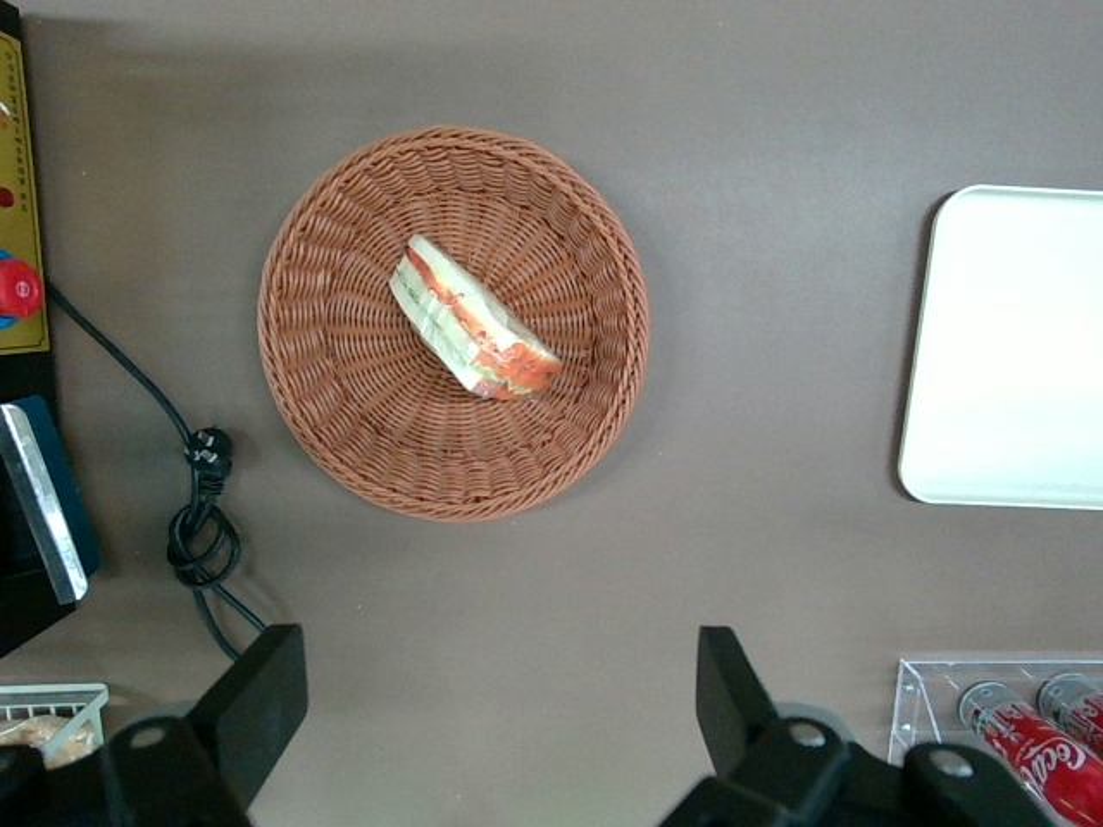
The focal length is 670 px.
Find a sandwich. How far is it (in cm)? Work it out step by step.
Location: (471, 323)
Endpoints: (437, 356), (495, 296)
Size in pixels = √((495 − 437)² + (356 − 296)²) = 83 px
Actual size ≈ 5.7 cm
Distance from the camera = focal length × actual size ÷ size in pixels = 670 × 5.7 ÷ 83 = 46.0 cm
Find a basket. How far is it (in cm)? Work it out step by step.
Location: (343, 431)
Endpoints: (453, 128), (453, 519)
Size in pixels = 519 − 128 = 391 px
Actual size ≈ 28.9 cm
Distance from the camera = focal length × actual size ÷ size in pixels = 670 × 28.9 ÷ 391 = 49.5 cm
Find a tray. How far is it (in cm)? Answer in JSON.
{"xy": [1017, 343], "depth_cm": 56.0}
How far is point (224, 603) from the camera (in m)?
0.591
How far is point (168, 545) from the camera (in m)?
0.564
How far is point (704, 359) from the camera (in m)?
0.560
